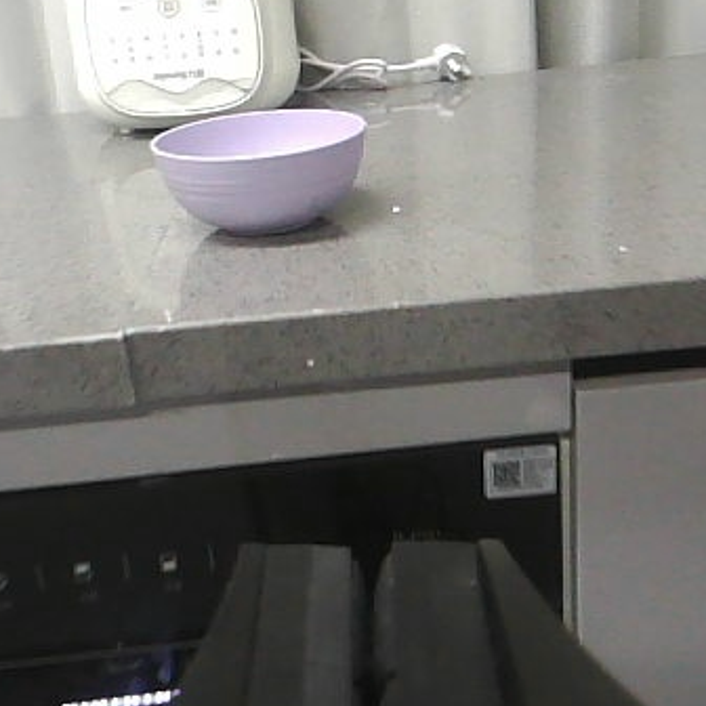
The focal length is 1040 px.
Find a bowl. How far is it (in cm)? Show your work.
Pixel: (259, 171)
Opposite edges: (165, 180), (357, 165)
Span in the image = √((357 − 165)² + (180 − 165)²) = 193 px
True span ≈ 11.5 cm
Depth = focal length × true span / span in the image = 1040 × 11.5 / 193 = 62.0 cm
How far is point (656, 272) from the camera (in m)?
0.536
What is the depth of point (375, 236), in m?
0.629
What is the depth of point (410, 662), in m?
0.093
